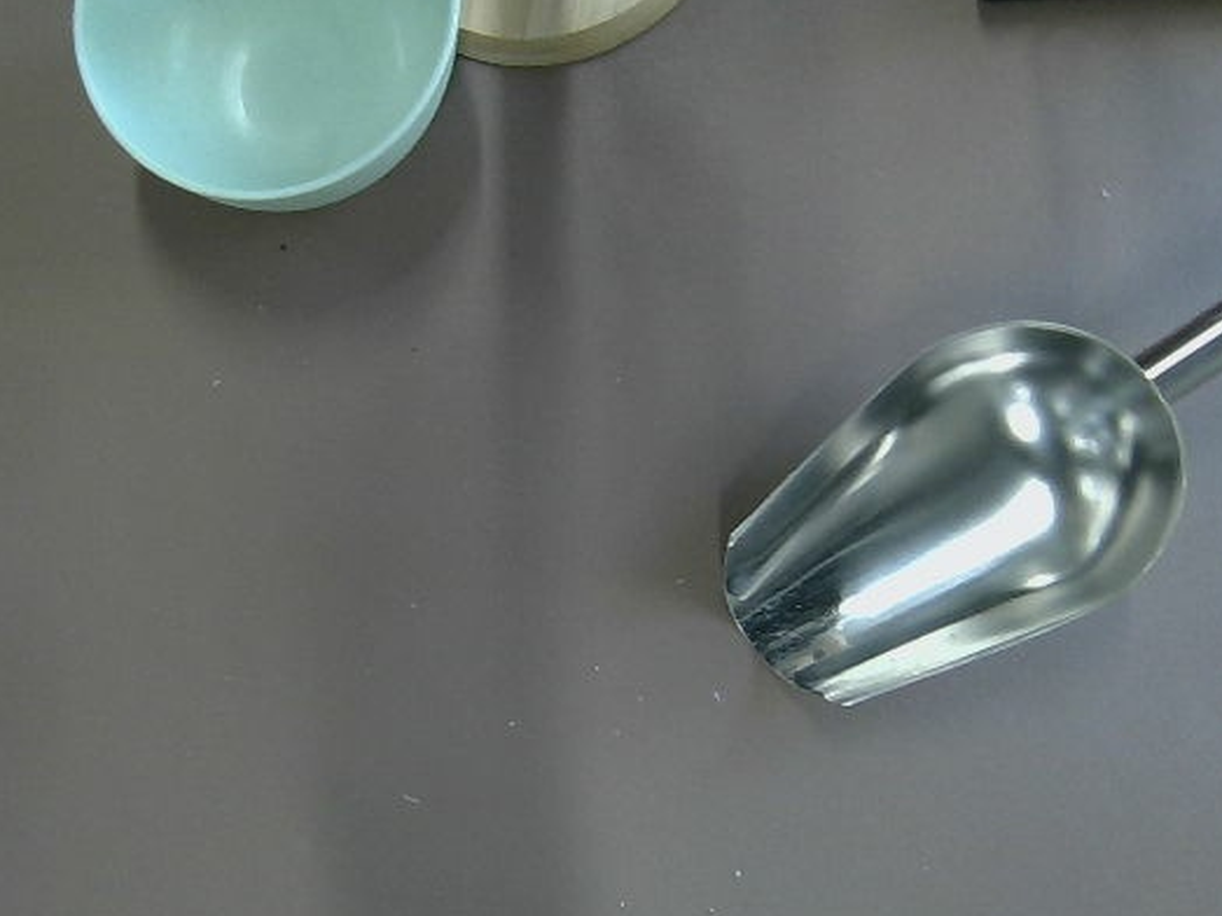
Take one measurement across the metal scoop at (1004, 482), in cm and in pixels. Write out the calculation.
True size: about 10.0 cm
Endpoints: (948, 342), (1060, 622)
Size in pixels = sqrt((1060 - 948)^2 + (622 - 342)^2) = 302 px
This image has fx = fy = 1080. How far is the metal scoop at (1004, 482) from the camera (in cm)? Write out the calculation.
Distance from the camera = focal length * true size / size in pixels = 1080 * 10.0 / 302 = 35.8 cm
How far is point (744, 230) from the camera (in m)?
0.396
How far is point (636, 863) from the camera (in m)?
0.388
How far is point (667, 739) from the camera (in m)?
0.389
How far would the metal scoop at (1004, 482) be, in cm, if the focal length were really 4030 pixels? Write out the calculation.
Distance from the camera = focal length * true size / size in pixels = 4030 * 10.0 / 302 = 133.4 cm
